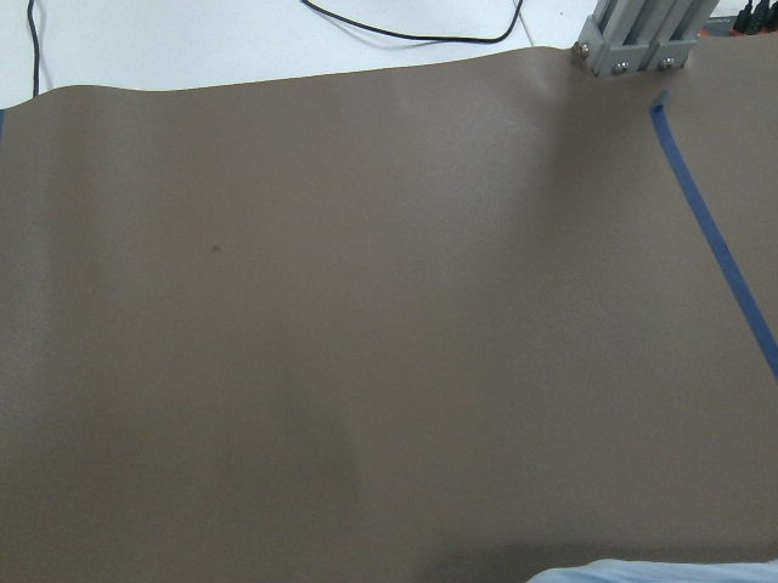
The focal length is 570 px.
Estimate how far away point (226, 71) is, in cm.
49.9
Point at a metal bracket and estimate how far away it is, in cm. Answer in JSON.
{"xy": [630, 35], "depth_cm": 34.3}
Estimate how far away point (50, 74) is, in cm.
48.4
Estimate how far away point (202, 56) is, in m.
0.50
